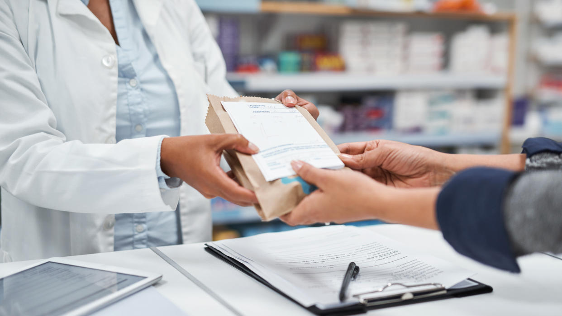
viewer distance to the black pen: 80.6cm
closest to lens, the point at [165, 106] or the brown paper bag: The brown paper bag
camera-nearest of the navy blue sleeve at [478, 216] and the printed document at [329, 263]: The navy blue sleeve
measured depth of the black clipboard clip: 79.7cm
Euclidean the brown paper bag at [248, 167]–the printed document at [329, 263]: 16.2cm
